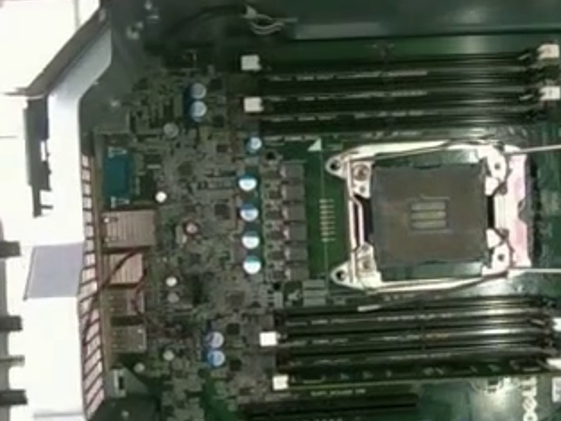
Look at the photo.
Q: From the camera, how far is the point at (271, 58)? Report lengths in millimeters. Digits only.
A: 352
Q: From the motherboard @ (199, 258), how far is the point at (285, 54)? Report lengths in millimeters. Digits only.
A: 110
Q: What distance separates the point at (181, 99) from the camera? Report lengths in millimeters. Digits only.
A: 356
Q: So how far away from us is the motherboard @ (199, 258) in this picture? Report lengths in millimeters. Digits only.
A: 355
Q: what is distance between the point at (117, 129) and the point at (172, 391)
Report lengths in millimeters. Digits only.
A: 134
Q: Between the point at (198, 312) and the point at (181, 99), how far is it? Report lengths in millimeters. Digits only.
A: 108
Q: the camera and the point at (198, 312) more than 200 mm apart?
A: Yes.
